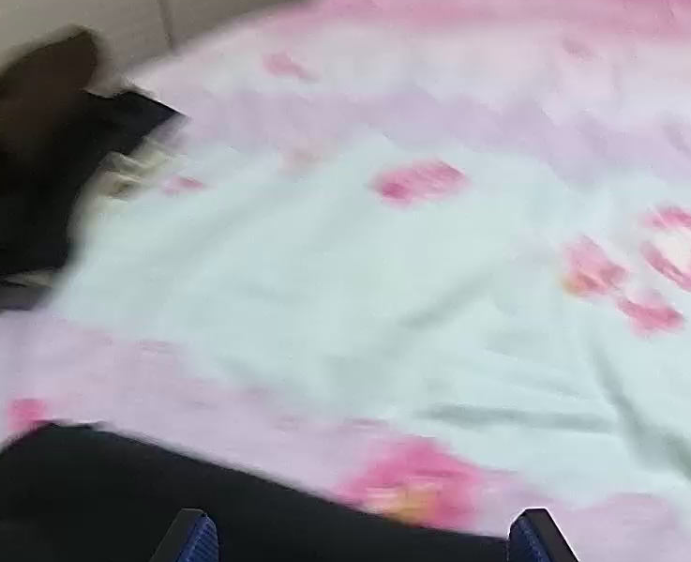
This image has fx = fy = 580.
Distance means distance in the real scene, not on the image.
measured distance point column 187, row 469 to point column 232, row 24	2.081 metres
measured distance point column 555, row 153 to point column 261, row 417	0.339 metres
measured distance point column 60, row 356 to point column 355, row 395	0.217 metres
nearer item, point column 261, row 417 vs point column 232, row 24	Point column 261, row 417
